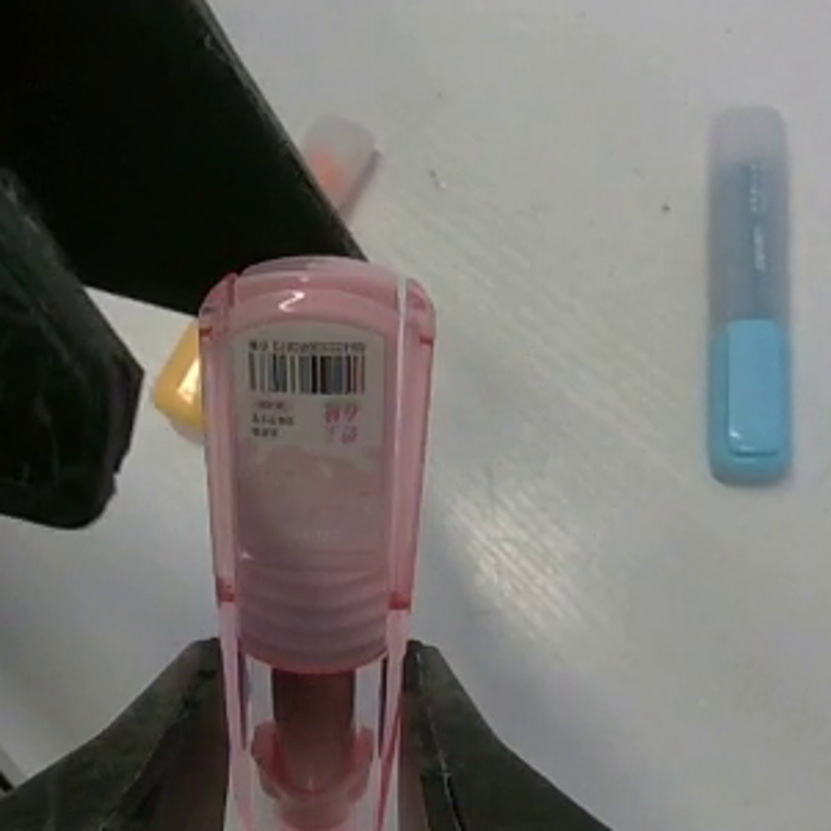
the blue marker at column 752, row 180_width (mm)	22
